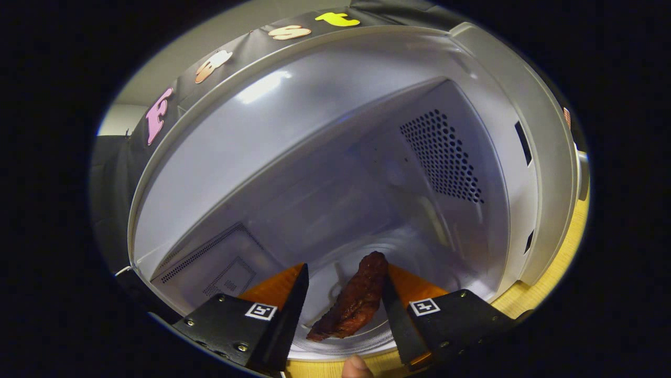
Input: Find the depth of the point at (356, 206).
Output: 11.9 in
